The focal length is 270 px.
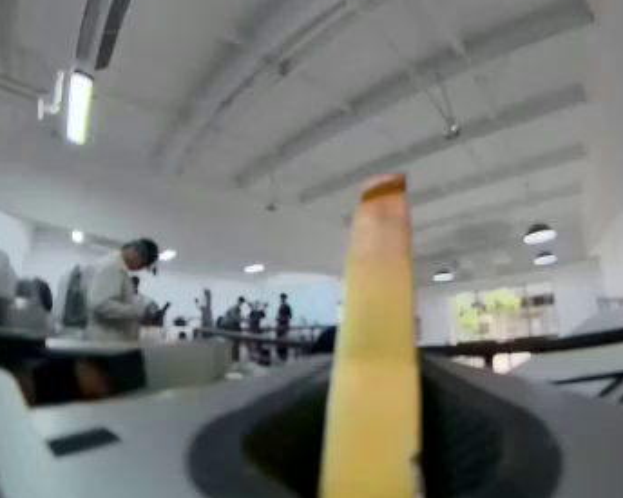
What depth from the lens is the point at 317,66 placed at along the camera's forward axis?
8.153ft

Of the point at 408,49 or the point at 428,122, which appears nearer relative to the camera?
the point at 408,49

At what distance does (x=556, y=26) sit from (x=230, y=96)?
3.231 meters

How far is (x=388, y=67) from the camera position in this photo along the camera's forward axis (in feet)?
7.897

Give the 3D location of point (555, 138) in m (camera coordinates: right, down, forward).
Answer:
(3.701, -1.699, 2.925)

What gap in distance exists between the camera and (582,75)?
179.7cm

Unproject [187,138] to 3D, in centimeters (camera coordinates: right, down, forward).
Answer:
(-174.3, -146.0, 352.8)

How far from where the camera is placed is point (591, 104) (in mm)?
2026

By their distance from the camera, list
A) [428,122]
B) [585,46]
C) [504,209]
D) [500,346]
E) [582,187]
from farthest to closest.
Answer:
1. [504,209]
2. [582,187]
3. [428,122]
4. [585,46]
5. [500,346]

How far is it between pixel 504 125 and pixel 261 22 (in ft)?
10.434

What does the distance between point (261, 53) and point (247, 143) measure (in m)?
1.918

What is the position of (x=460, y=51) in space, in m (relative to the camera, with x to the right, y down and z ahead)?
(1.317, -1.858, 1.896)

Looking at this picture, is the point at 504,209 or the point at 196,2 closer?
the point at 196,2

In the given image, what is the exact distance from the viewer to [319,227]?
6310 mm

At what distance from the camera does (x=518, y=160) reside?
366.3 cm

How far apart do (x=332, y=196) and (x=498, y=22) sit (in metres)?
4.218

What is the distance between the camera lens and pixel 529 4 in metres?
1.287

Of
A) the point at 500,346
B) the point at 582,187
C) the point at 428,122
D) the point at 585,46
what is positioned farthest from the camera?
the point at 582,187

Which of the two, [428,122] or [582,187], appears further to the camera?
[582,187]

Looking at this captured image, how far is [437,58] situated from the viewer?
7.061 ft

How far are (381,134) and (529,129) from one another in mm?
2241

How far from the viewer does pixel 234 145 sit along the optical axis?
397.4cm

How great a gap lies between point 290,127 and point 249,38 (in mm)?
1503
